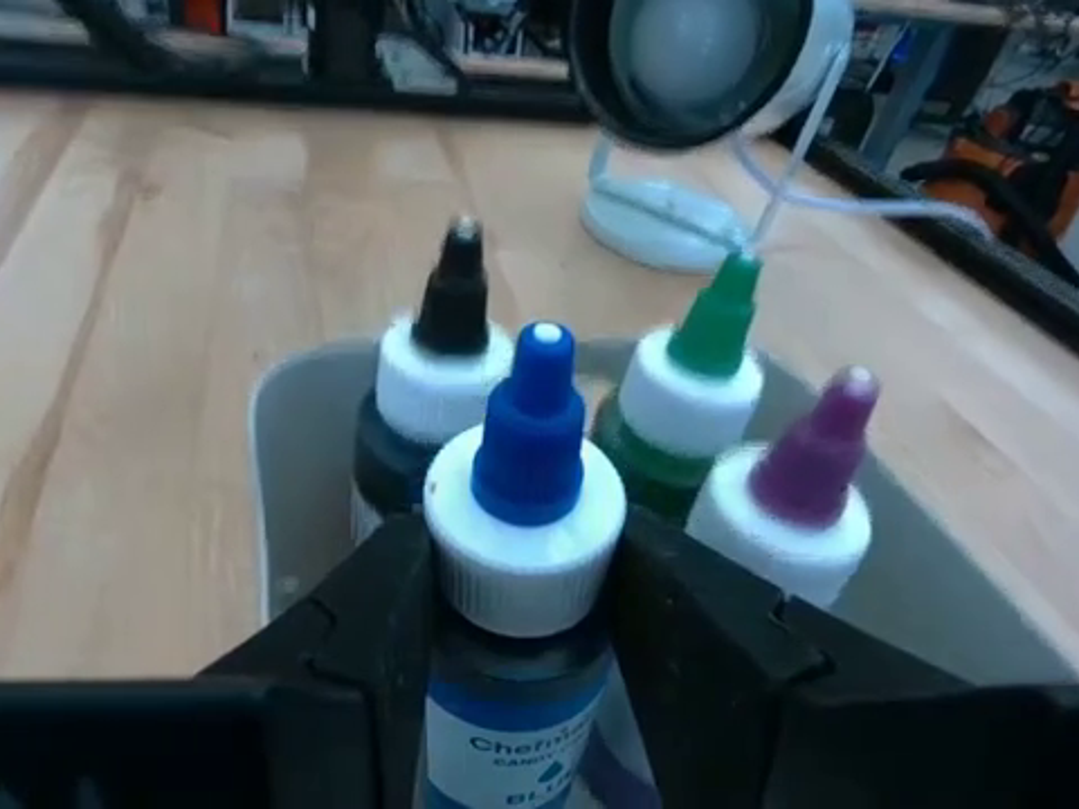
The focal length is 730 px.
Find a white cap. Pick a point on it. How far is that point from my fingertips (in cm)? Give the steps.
Where the fingertips would meet: pixel (519, 534), depth ≈ 10.9 cm
White cap: pixel (686, 412), depth ≈ 14.7 cm
Forward = object depth - fingertip depth = 14.7 - 10.9 = 3.8 cm
Right of the fingertips ≈ 3.7 cm
Down from the fingertips ≈ -1.8 cm
Straight-line distance = √(forward² + right² + down²) = √(3.8² + 3.7² + (-1.8)²) = 5.6 cm
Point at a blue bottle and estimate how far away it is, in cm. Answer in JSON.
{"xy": [522, 482], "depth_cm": 8.9}
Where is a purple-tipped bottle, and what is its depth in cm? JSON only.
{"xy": [783, 513], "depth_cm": 11.8}
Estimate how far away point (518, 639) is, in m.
0.096
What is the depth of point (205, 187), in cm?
41.2
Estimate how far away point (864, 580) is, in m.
0.157
